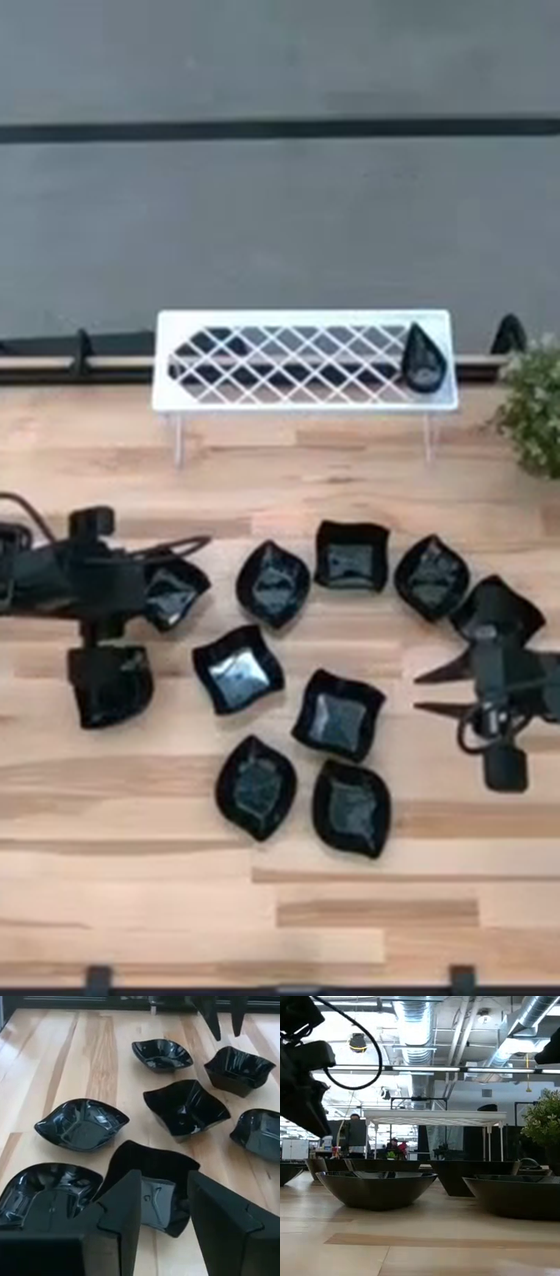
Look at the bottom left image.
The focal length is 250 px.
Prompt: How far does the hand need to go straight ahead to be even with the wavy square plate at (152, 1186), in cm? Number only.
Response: 13.9

